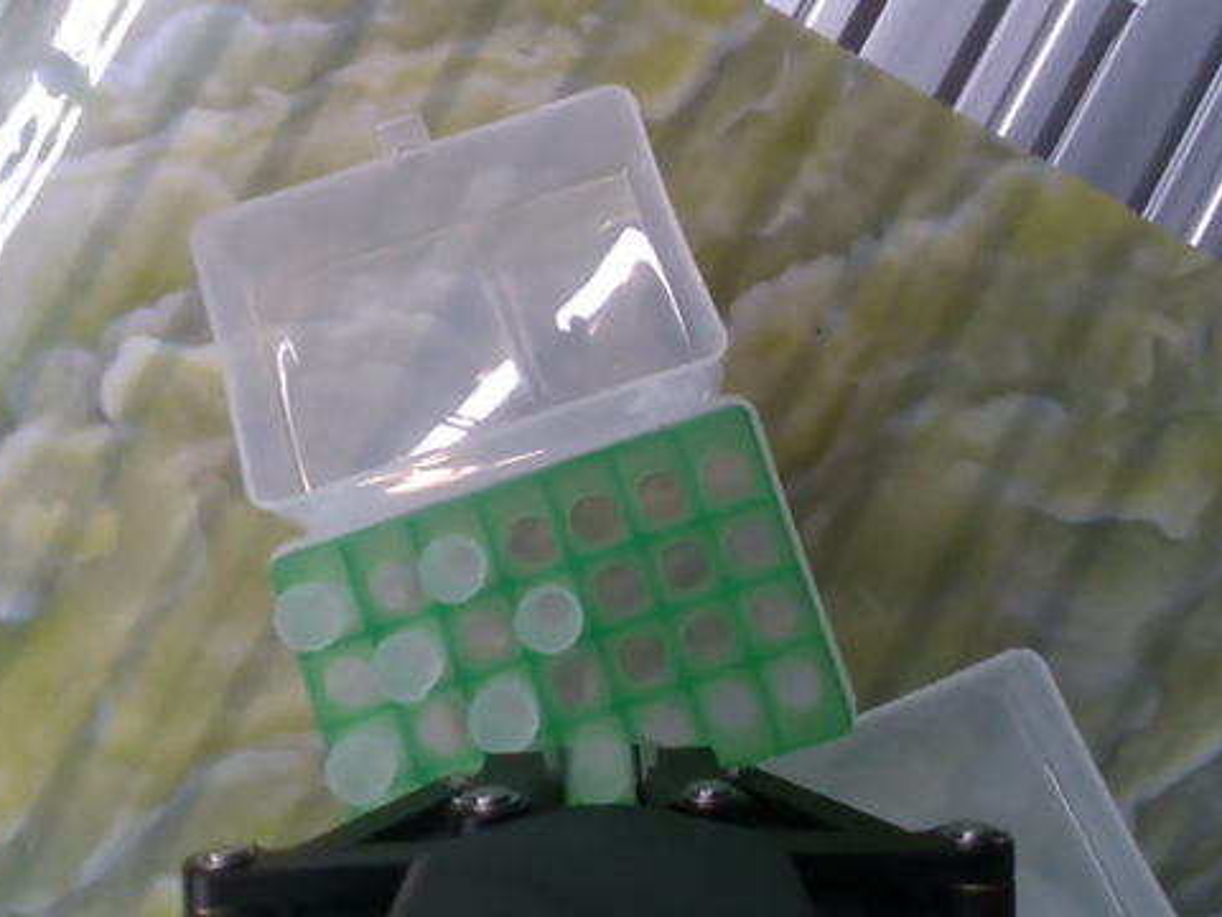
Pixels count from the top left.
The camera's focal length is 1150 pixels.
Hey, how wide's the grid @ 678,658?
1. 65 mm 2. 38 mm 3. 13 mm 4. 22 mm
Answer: 1
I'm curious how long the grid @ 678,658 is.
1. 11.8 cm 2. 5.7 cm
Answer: 1
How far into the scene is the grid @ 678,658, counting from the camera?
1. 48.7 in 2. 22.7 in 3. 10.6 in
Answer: 3
